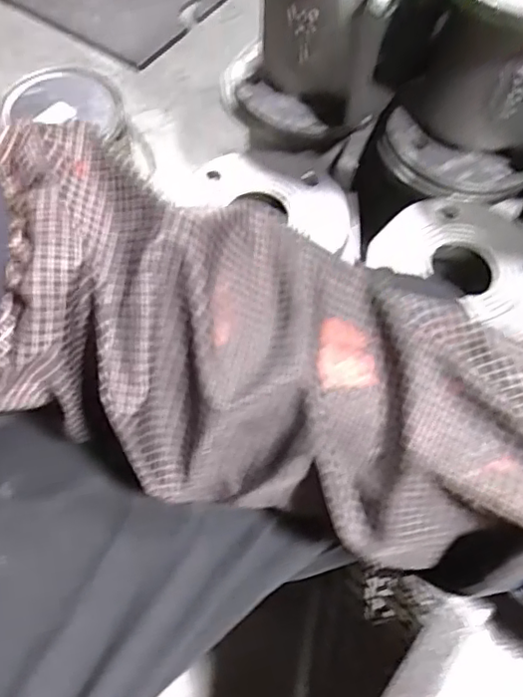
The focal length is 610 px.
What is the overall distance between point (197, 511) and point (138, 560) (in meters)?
0.035

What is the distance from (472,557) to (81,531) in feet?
0.551

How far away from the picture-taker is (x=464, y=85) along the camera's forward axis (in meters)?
0.585

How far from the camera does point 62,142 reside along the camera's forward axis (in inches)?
8.54

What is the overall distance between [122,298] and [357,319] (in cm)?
8.5

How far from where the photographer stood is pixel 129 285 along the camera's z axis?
0.204 meters

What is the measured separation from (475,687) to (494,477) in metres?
0.165

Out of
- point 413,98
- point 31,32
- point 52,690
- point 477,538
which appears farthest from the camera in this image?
point 31,32

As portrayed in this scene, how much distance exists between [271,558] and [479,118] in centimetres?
48.9

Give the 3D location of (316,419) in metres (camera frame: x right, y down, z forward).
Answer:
(0.018, 0.024, 0.204)

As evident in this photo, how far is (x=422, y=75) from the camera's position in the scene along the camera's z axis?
63.1 centimetres

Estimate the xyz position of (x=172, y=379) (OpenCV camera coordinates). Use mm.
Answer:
(-32, 11, 215)

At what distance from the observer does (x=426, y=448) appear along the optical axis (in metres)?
0.199

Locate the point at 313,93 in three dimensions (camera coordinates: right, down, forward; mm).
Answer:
(54, -271, 656)

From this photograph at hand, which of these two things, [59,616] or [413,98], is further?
[413,98]

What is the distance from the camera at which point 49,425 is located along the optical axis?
300 mm

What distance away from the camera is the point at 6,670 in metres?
0.261

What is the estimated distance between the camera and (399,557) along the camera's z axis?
0.224 metres

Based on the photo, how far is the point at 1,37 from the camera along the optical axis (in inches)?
44.48

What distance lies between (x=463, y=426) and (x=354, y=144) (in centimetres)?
55.6

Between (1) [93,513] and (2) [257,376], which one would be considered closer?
(2) [257,376]

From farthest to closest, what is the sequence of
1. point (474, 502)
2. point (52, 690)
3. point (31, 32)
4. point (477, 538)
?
point (31, 32)
point (52, 690)
point (477, 538)
point (474, 502)

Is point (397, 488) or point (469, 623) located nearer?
point (397, 488)
